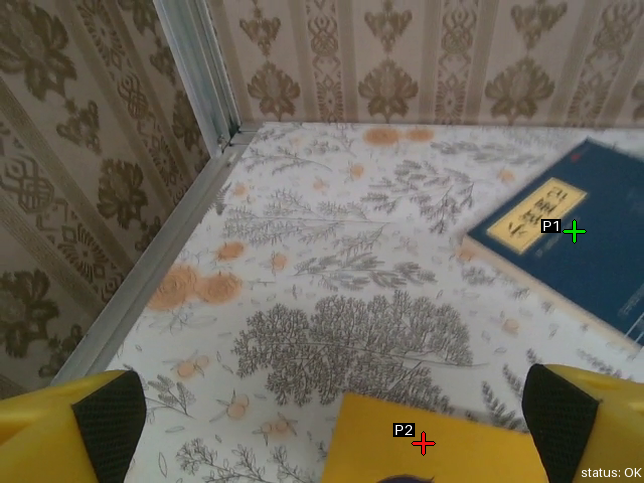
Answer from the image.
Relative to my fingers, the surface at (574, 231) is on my right.
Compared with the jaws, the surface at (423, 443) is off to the right.
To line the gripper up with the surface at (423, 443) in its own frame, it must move 10.5 cm down.
